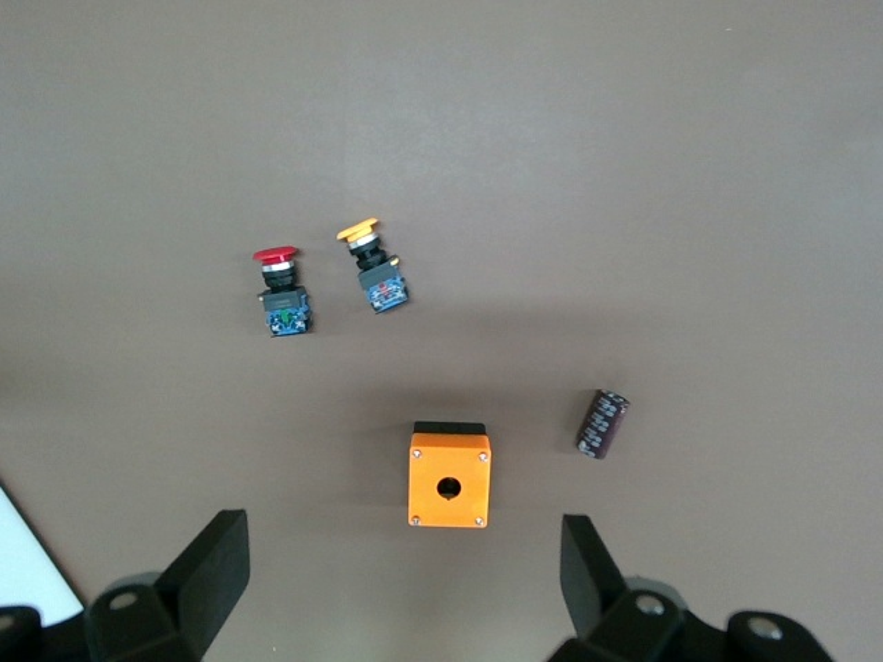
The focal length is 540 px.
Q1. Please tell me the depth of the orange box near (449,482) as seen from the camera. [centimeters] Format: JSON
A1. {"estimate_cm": 49.4}

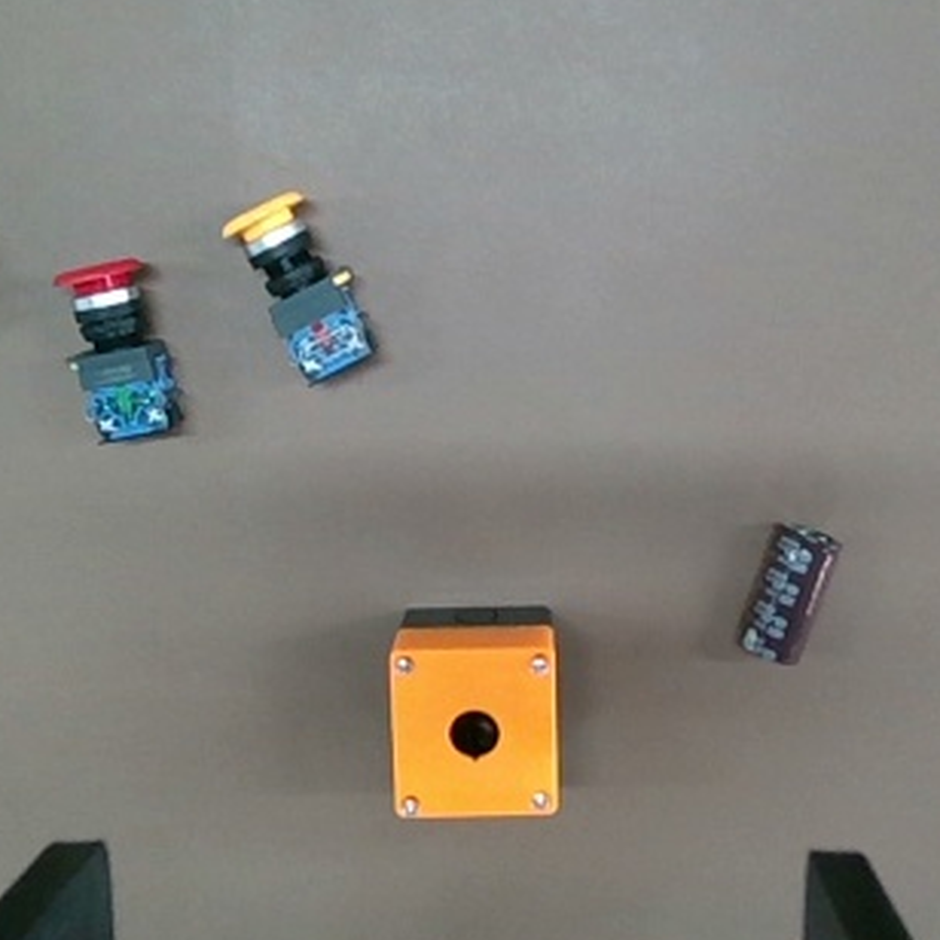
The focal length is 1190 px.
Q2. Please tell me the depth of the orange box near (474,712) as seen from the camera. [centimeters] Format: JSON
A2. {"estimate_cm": 52.1}

